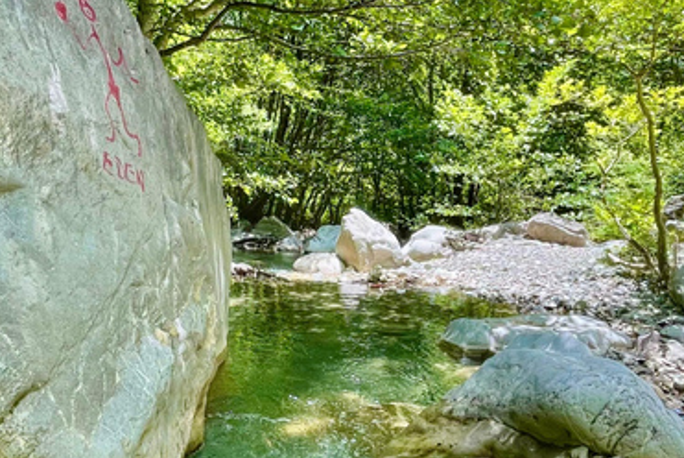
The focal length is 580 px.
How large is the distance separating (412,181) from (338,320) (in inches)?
574

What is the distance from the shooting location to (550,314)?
8213 millimetres

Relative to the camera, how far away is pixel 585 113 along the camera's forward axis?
60.2 ft

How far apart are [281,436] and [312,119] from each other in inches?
741

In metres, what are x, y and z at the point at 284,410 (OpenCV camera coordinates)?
(-0.39, 1.45, 5.00)

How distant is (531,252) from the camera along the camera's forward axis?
13.3 m

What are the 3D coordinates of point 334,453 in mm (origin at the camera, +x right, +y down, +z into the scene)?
(7, 1546, 4249)

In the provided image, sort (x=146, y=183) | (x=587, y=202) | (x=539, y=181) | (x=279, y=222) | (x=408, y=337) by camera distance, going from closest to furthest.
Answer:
(x=146, y=183), (x=408, y=337), (x=587, y=202), (x=539, y=181), (x=279, y=222)

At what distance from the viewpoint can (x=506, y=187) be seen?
18043 mm

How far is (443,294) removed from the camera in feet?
35.2

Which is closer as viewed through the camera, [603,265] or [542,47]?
[542,47]

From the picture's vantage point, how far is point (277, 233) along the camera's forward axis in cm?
2001

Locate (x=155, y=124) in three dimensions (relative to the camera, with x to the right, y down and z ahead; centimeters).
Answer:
(-100, -61, 359)

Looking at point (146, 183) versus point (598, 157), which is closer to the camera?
point (146, 183)

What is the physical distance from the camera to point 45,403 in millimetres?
2466

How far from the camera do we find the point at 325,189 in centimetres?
2196

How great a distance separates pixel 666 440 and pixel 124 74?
3.79m

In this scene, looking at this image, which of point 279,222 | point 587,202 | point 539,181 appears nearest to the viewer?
point 587,202

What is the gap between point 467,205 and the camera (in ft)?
65.6

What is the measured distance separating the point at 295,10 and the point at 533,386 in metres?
3.36

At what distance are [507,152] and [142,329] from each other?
597 inches

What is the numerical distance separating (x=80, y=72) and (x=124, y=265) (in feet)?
2.87

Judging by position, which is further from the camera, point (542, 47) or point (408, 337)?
point (408, 337)
